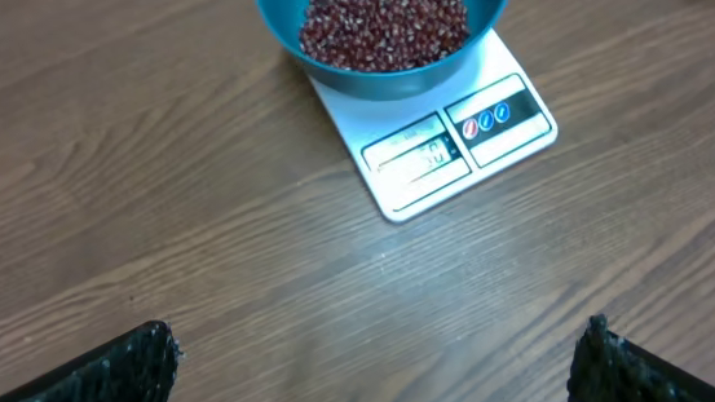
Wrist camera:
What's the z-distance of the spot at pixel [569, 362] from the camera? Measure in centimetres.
about 28.1 cm
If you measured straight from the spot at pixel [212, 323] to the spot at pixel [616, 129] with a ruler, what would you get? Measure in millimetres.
about 348 mm
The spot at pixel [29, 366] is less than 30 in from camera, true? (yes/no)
yes
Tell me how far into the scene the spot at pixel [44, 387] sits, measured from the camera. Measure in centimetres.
about 6.6 cm
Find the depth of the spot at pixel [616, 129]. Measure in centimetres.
about 32.6 cm
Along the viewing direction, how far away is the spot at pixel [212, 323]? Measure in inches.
about 12.4 in
